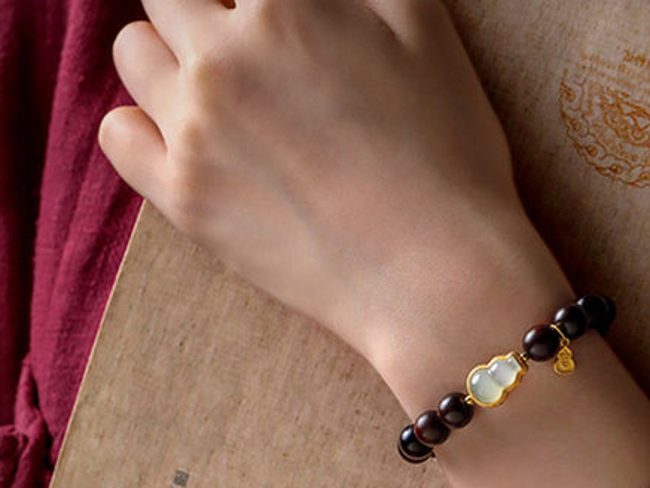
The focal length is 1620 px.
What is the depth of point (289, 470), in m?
0.43
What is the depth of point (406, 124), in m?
0.42
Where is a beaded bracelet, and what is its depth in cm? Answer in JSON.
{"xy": [506, 374], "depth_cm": 40.8}
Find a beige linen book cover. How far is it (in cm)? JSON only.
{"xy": [298, 472], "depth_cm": 43.2}
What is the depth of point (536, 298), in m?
0.41
